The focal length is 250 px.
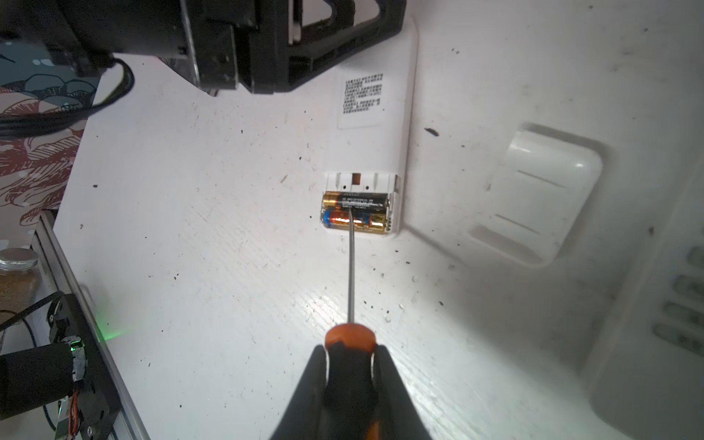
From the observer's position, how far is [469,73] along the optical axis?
13.9cm

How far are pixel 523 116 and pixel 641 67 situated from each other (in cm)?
4.5

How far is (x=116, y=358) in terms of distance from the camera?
293 mm

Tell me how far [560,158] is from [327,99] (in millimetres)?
145

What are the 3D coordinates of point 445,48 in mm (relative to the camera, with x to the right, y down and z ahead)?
(56, -93, 146)

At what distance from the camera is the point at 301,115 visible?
0.193m

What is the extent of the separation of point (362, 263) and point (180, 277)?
0.657 feet

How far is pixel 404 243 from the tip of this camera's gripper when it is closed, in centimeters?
7.3

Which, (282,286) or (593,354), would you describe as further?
(282,286)

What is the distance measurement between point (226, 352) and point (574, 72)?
0.288 m

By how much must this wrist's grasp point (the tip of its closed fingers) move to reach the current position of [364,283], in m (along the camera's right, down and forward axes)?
(0.010, -0.010, 0.064)

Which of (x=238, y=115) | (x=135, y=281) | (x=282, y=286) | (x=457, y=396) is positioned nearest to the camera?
(x=457, y=396)

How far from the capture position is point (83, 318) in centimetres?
33.5

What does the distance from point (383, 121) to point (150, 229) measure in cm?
29.1

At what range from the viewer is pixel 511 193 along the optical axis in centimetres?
12.5

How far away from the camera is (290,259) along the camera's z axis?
186mm

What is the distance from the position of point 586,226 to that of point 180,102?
0.361 m

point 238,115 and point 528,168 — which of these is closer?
point 528,168

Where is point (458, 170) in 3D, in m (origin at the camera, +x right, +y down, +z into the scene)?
(0.060, -0.024, 0.138)

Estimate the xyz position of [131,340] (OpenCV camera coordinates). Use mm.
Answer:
(-251, 133, 281)

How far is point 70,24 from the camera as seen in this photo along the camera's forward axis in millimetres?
82

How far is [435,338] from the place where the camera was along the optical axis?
137mm

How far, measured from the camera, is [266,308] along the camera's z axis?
0.193 m

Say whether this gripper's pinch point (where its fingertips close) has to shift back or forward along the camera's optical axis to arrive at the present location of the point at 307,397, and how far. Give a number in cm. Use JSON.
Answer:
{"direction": "back", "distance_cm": 2.6}

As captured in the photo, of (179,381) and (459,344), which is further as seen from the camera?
(179,381)

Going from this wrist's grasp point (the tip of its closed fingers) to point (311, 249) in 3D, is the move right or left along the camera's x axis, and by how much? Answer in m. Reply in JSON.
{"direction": "left", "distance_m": 0.027}

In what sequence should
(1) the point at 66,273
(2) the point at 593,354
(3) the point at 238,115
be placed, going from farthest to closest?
(1) the point at 66,273
(3) the point at 238,115
(2) the point at 593,354
